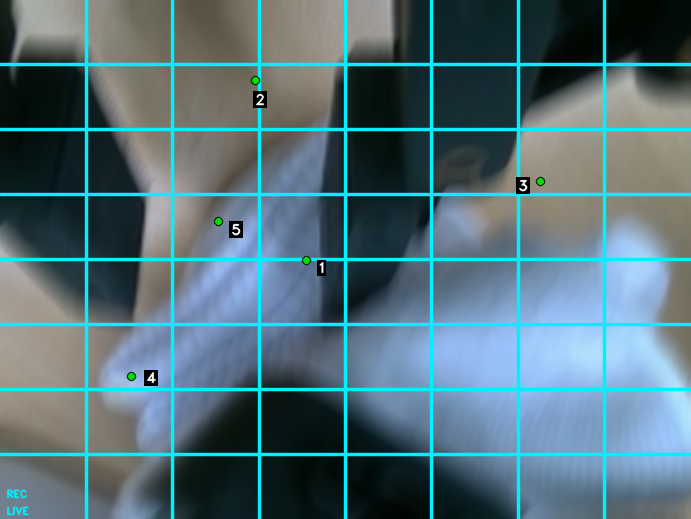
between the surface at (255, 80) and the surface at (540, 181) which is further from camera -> the surface at (540, 181)
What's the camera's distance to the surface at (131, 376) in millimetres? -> 112 millimeters
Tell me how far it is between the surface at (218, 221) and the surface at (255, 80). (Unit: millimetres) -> 28 millimeters
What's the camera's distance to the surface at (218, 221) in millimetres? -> 109 millimeters
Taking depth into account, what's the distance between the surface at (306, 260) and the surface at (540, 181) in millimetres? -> 63 millimeters
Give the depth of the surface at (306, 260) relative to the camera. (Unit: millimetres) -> 103 millimeters
